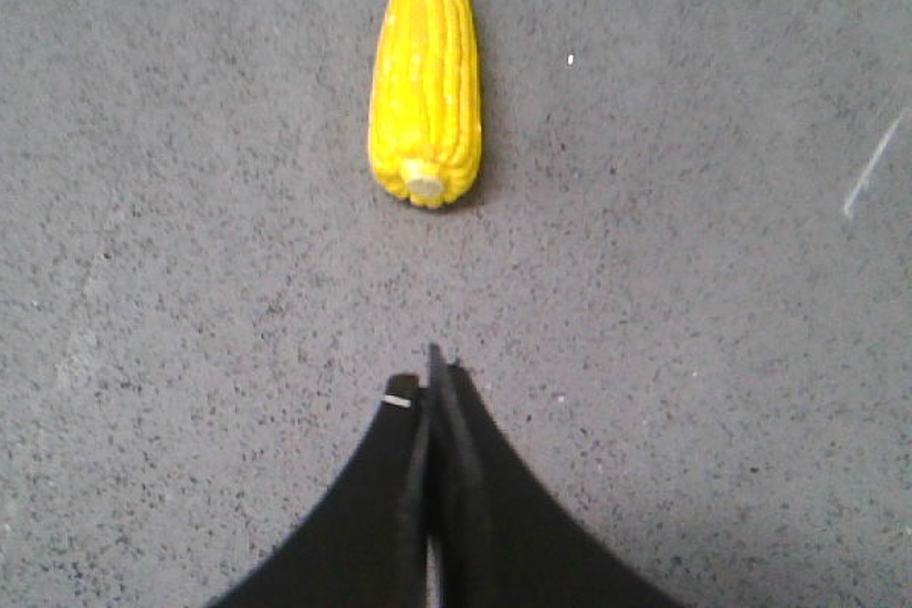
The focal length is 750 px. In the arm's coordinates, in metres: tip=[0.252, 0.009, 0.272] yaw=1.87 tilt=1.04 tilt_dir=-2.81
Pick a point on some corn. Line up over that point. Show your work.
Corn: at (425, 104)
Where the gripper would land: below the image
Gap right in the image ≈ -0.008 m
Gap up in the image ≈ 0.195 m
Image right, in the arm's axes = (cos(yaw), sin(yaw)) = (cos(1.87), sin(1.87)) = (-0.295, 0.956)
Image up, in the arm's axes = (-sin(yaw), cos(yaw)) = (-0.956, -0.295)
Move = gap right * image right + gap up * image up = -0.008 * (-0.295, 0.956) + 0.195 * (-0.956, -0.295) = (-0.184, -0.065) m
New position = tip + move = (0.252, 0.009) + (-0.184, -0.065) = (0.068, -0.056) m
Distance to move = sqrt((-0.184)^2 + (-0.065)^2) = 0.195 m
Lined up before the move (within 0.02 m)? 0.195 >= 0.02, so no
